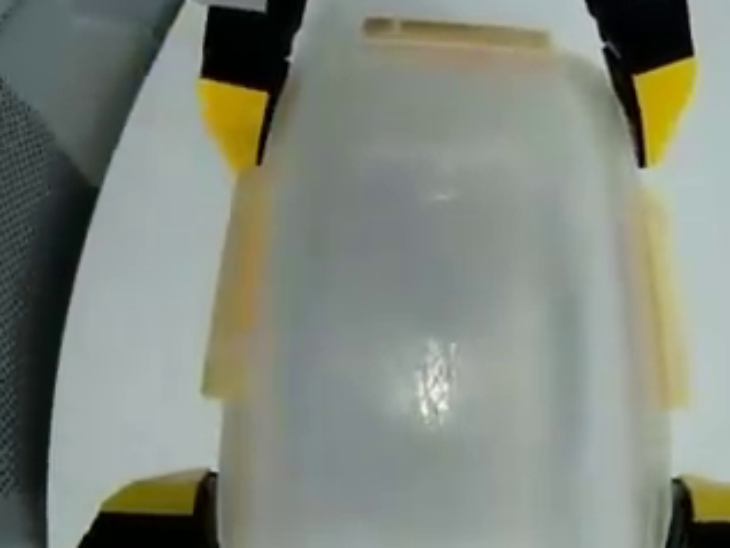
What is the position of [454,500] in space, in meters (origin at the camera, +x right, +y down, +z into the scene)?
(0.031, 0.083, 0.162)

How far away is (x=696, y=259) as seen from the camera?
18.7 centimetres

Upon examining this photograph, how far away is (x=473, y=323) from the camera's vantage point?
0.188 metres

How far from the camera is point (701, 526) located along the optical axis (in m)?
0.086

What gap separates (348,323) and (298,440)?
0.050m

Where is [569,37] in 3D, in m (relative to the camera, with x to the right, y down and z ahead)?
(0.113, -0.136, 0.238)

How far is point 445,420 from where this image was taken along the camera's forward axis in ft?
0.573

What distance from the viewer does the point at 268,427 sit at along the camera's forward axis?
0.178 m

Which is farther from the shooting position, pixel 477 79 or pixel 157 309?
pixel 477 79

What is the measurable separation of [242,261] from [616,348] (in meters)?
0.156

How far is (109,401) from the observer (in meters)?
0.184

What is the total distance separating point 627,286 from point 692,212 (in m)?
0.059

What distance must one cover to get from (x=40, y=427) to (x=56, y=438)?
0.025 meters

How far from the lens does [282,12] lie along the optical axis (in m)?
0.111

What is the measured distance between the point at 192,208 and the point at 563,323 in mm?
168

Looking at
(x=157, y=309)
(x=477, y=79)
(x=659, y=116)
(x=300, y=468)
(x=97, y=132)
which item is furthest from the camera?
(x=97, y=132)

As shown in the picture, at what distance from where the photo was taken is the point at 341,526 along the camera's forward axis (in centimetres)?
16.2

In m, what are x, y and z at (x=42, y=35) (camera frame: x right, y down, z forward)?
(-0.226, -0.157, 0.249)

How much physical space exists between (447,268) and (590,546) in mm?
126

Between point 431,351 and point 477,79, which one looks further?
point 477,79

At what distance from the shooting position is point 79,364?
191 millimetres

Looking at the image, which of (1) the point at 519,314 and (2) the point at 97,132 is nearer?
(1) the point at 519,314

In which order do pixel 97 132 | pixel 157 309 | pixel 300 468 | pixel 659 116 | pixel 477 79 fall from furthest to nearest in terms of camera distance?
1. pixel 97 132
2. pixel 477 79
3. pixel 157 309
4. pixel 300 468
5. pixel 659 116
